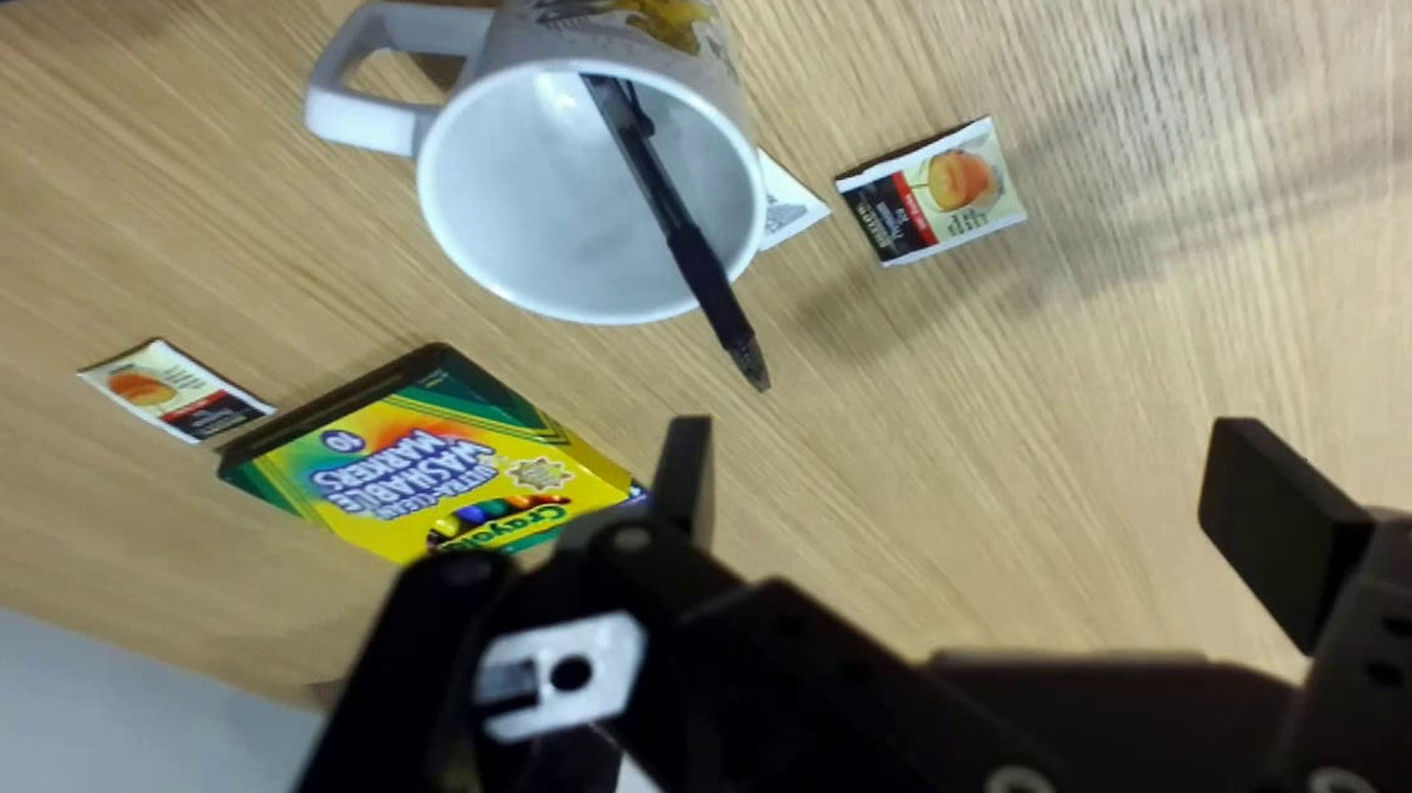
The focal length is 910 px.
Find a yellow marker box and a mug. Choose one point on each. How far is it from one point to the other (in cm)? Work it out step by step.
Yellow marker box: pixel (421, 462), depth ≈ 47.3 cm
Mug: pixel (537, 211), depth ≈ 29.1 cm
Offset in the image plane ≈ 15.0 cm
Depth offset = 47.3 - 29.1 = 18.2 cm
Distance = √(offset in the image plane² + depth offset²) = √(15.0² + 18.2²) = 23.6 cm
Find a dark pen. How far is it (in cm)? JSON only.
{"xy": [625, 106], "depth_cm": 27.9}
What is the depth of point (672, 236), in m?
0.274
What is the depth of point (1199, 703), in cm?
9.0
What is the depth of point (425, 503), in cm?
50.6
